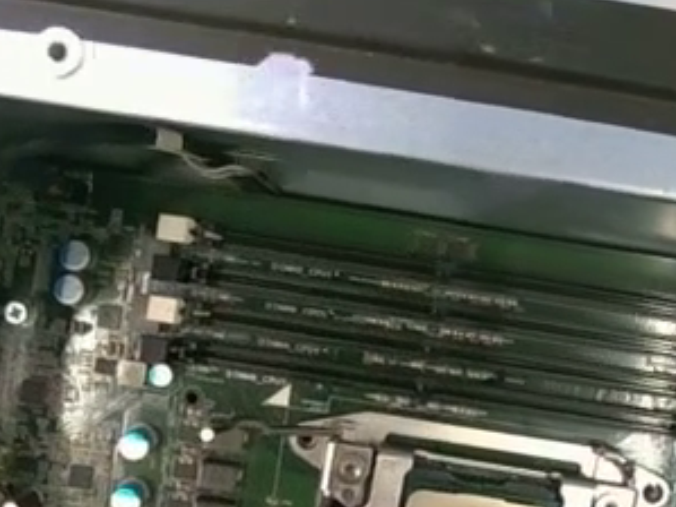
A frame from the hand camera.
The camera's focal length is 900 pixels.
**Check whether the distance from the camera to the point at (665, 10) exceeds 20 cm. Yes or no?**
no

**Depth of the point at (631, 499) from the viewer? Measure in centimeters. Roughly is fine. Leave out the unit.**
24

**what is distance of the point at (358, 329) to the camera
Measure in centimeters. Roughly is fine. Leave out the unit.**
24

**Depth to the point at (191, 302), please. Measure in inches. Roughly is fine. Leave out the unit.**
9

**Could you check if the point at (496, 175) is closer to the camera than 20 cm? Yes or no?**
yes

